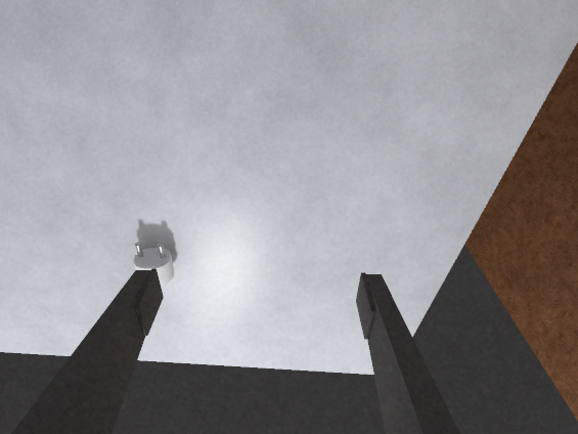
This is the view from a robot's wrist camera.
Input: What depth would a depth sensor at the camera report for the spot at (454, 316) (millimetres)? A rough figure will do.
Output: 1675 mm
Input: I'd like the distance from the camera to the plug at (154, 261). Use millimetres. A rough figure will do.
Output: 292 mm
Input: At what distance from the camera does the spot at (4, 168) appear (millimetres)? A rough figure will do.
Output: 258 mm
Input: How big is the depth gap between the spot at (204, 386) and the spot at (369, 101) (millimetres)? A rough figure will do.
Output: 1837 mm
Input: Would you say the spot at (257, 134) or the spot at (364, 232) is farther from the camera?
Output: The spot at (364, 232)
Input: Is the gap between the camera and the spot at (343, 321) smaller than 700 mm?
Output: Yep
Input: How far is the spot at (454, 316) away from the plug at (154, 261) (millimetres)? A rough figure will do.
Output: 1723 mm
